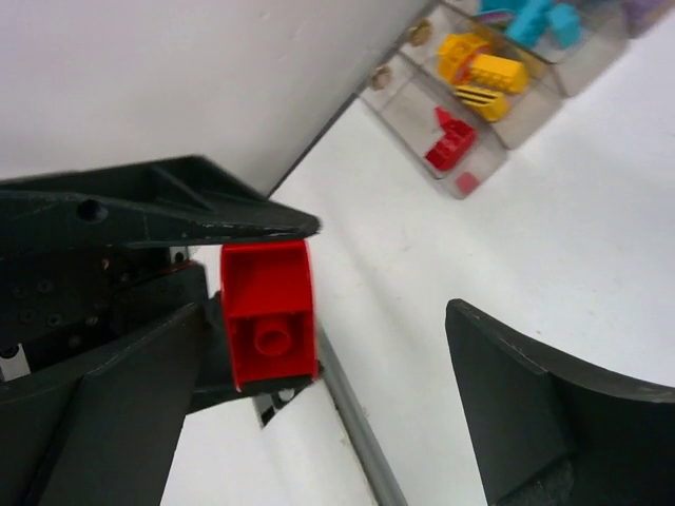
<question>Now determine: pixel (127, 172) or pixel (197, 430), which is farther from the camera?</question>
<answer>Pixel (197, 430).</answer>
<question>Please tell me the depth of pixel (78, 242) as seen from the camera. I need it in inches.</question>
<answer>5.6in.</answer>
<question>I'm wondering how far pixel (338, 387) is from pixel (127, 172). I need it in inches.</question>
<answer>16.6in.</answer>
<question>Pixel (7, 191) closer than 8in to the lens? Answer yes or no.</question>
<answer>Yes.</answer>
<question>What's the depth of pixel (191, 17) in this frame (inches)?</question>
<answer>22.4in.</answer>
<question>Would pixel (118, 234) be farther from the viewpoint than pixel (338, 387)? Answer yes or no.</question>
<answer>No.</answer>
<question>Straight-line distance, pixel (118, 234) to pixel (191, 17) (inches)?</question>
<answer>21.6in.</answer>
